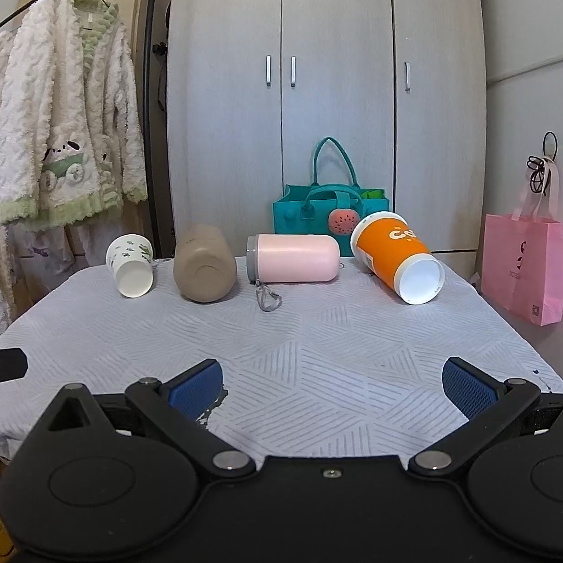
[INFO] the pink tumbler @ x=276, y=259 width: 2.3 in
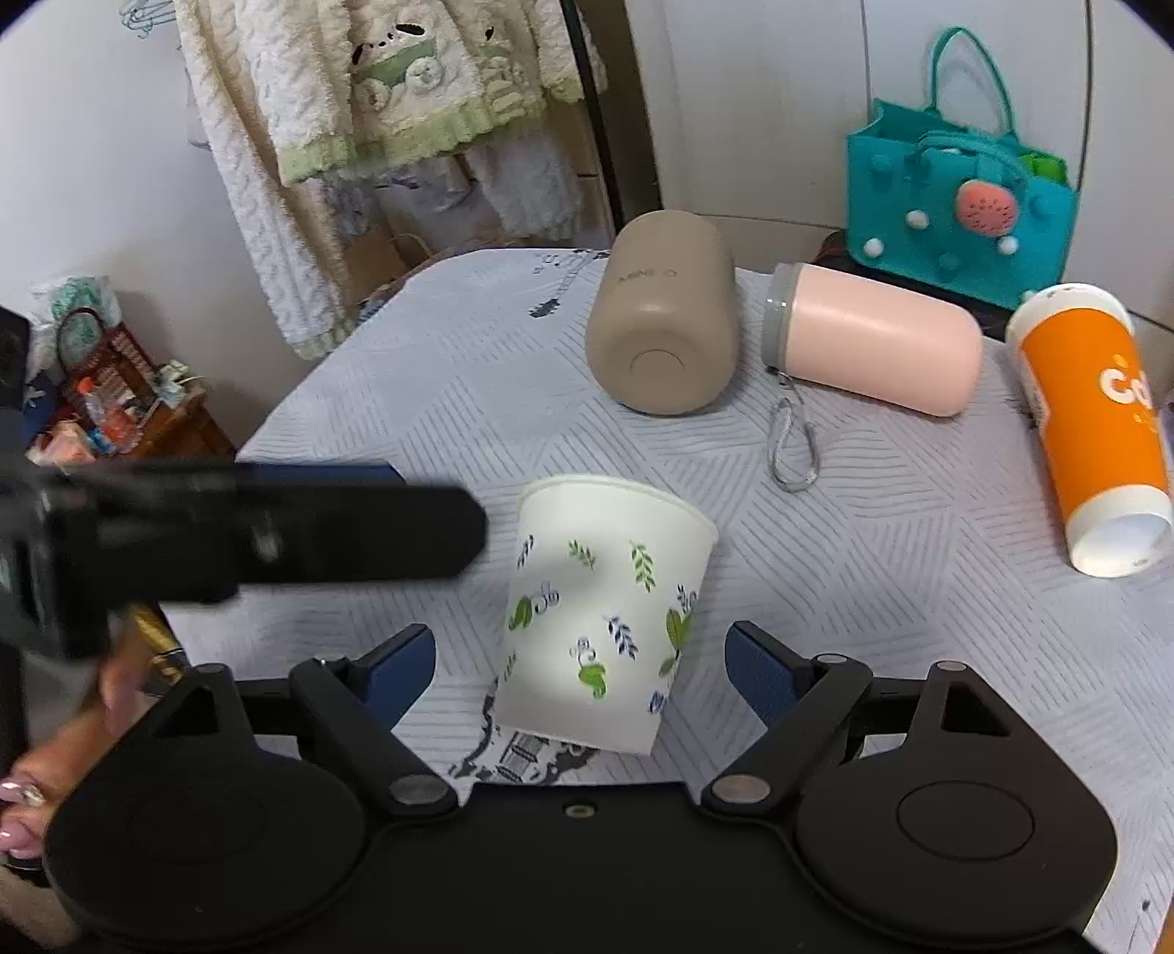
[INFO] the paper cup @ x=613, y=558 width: 2.2 in
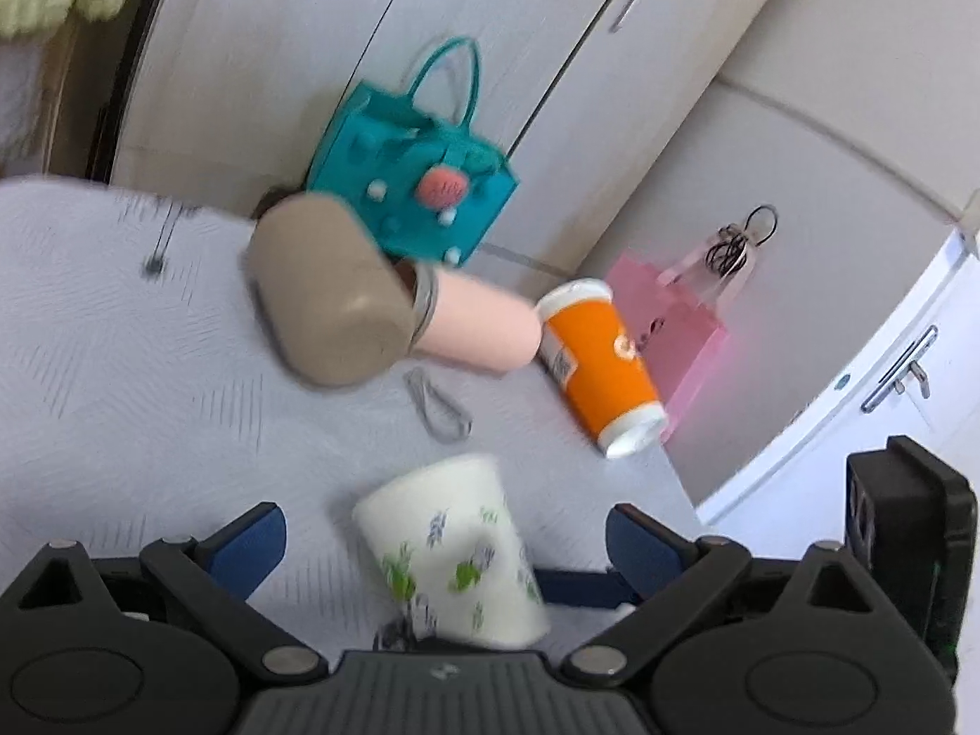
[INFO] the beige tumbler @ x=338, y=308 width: 2.8 in
